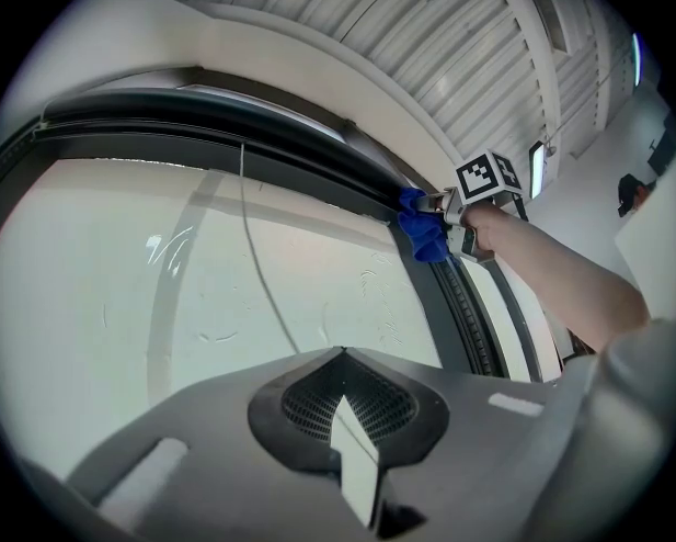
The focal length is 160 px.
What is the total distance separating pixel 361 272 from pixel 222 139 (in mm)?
281

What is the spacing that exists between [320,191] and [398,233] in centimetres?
21.5

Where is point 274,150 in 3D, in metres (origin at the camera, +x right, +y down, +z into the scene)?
(-0.088, -0.165, 0.189)

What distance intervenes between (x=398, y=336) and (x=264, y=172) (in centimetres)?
34.5

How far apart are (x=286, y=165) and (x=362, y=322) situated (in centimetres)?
24.6

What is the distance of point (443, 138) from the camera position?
3.321ft

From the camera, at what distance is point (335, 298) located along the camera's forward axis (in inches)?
8.64

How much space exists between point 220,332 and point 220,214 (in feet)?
0.50

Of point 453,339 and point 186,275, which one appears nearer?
point 186,275

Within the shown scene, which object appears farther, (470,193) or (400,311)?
(400,311)

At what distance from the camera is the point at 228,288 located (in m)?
0.15

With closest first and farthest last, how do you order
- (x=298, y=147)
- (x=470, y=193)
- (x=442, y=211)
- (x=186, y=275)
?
(x=186, y=275)
(x=470, y=193)
(x=298, y=147)
(x=442, y=211)

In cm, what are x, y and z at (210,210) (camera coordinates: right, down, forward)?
(-16.9, -8.1, 18.0)

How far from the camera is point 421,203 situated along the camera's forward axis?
0.925 feet

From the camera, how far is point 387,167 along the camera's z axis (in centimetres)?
50.5

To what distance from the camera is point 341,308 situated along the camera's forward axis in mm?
215

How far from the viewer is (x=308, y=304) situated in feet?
0.64

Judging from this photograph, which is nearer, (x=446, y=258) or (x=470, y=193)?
(x=470, y=193)

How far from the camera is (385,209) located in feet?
1.20

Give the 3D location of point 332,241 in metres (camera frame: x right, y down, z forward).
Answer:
(-0.009, -0.049, 0.275)

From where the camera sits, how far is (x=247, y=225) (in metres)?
0.20

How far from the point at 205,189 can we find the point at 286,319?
0.22 m

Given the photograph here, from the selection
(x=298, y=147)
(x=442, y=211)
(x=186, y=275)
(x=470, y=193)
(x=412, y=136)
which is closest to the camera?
(x=186, y=275)
